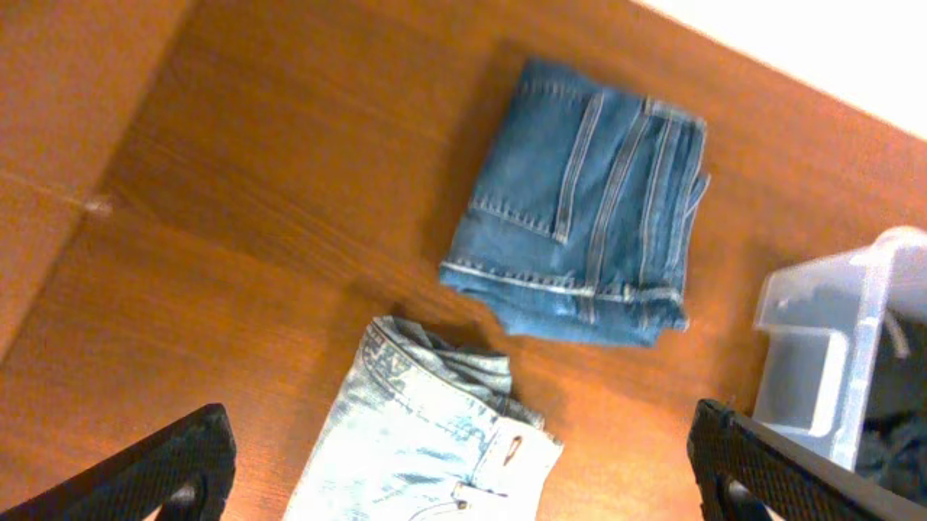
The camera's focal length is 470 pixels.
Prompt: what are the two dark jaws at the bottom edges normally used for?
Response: gripping and picking things up

Prompt: Ignore everything else; how wide is the mid-blue jeans at column 588, row 203? Use centimeters.
Response: 20.9 centimetres

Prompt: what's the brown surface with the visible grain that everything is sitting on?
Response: a wooden surface

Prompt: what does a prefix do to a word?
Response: a prefix is added to the start of a word to change its meaning.

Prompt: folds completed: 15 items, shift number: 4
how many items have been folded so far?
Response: 15 items

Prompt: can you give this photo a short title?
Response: folded denim on wood

